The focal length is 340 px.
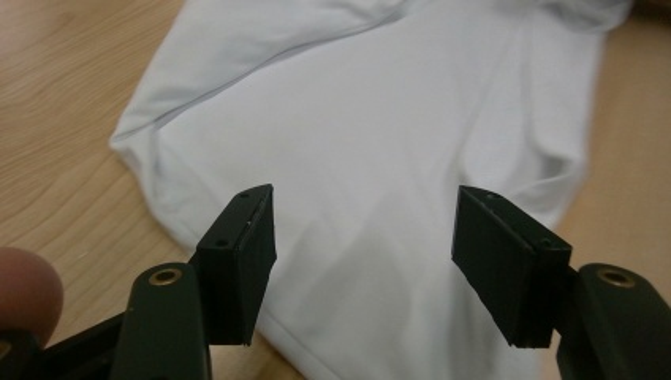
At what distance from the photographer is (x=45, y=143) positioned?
0.142 metres

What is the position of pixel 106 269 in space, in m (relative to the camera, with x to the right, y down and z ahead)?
(-0.079, 0.028, 0.118)

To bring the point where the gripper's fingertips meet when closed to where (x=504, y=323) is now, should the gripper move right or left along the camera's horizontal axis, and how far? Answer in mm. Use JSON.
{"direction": "right", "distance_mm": 27}

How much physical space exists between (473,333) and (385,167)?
7.5cm

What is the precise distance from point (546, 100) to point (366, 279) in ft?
0.504

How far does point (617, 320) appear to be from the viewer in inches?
2.11

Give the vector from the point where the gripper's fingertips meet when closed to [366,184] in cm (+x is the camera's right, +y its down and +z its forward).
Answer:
(0.4, -1.0, 3.6)

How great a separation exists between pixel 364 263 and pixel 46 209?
12.0 centimetres

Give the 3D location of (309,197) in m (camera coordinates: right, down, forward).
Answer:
(-0.011, 0.003, 0.142)

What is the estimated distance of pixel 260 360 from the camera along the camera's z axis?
0.357 feet

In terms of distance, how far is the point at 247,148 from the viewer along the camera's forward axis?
15.1cm

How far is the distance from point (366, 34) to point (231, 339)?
0.190 m

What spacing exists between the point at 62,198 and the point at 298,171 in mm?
91

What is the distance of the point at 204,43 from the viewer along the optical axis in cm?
18.2

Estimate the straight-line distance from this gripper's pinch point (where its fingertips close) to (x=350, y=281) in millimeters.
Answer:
29

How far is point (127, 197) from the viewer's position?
0.133 m

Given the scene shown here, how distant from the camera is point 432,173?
0.515 feet

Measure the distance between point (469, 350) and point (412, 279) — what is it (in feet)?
0.098

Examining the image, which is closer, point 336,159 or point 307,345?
point 307,345

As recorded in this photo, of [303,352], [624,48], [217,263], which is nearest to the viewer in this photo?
[217,263]

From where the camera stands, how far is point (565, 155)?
0.566 ft

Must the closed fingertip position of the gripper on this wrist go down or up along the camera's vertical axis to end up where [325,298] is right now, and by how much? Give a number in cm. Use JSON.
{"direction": "down", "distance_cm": 3.1}

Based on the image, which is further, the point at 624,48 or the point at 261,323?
the point at 624,48

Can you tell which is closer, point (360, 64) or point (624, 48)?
point (360, 64)

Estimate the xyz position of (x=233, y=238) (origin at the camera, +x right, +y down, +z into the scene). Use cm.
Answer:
(-2.1, 1.0, 7.1)

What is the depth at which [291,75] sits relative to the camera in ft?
0.588

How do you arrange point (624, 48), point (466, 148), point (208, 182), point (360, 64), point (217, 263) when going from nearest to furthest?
point (217, 263) < point (208, 182) < point (466, 148) < point (360, 64) < point (624, 48)
